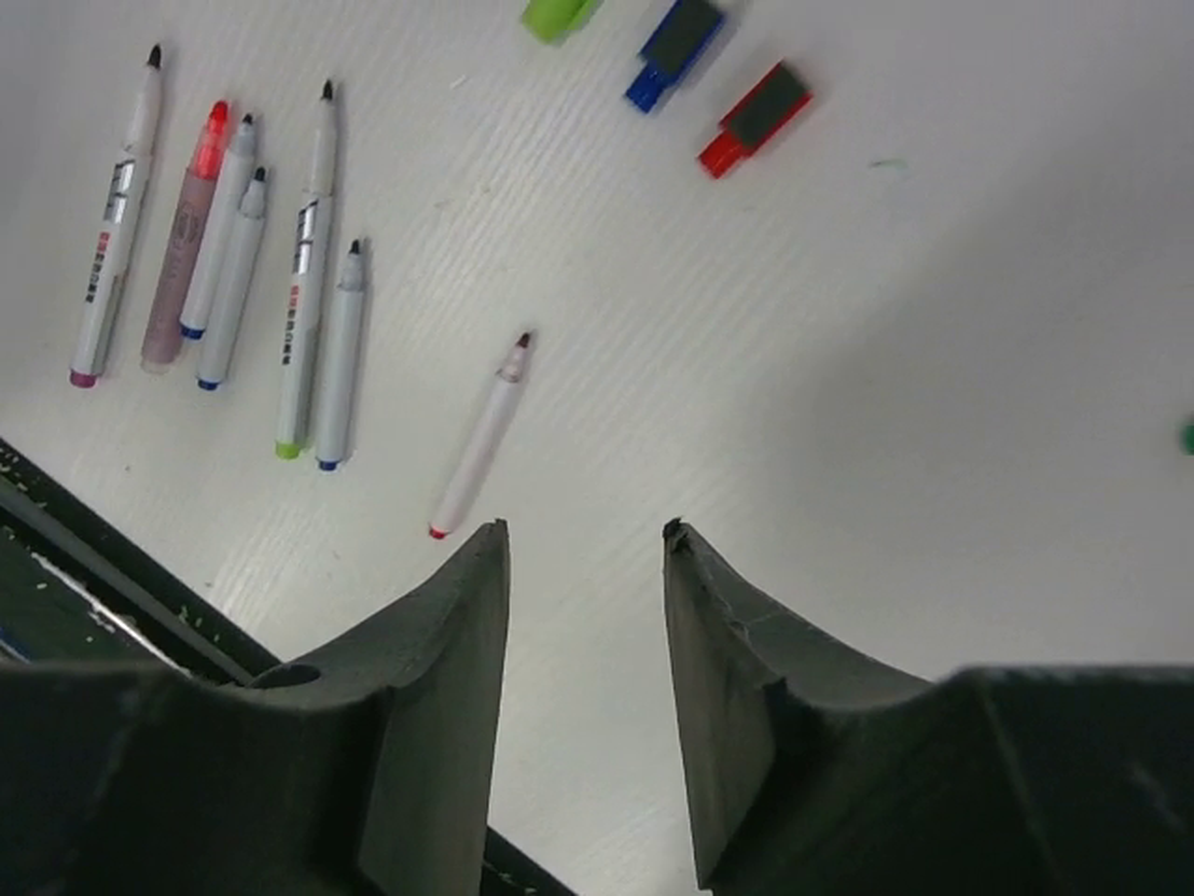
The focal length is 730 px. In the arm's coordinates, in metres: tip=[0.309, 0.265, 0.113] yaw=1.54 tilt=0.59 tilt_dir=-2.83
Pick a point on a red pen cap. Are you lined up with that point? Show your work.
Red pen cap: pixel (209, 154)
Going straight down, the gripper lands at: (657, 402)
Offset right in the picture ≈ -0.151 m
Offset up in the picture ≈ 0.078 m
Picture right, in the arm's axes = (cos(yaw), sin(yaw)) = (cos(1.54), sin(1.54)) = (0.031, 1.000)
Picture up, in the arm's axes = (-sin(yaw), cos(yaw)) = (-1.000, 0.031)
Move = offset right × picture right + offset up × picture up = -0.151 × (0.031, 1.000) + 0.078 × (-1.000, 0.031) = (-0.083, -0.149) m
Target = tip + move = (0.309, 0.265) + (-0.083, -0.149) = (0.226, 0.116) m
Distance to move = √((-0.083)² + (-0.149)²) = 0.171 m
Lined up (within 0.02 m)? 0.171 ≥ 0.02, so no
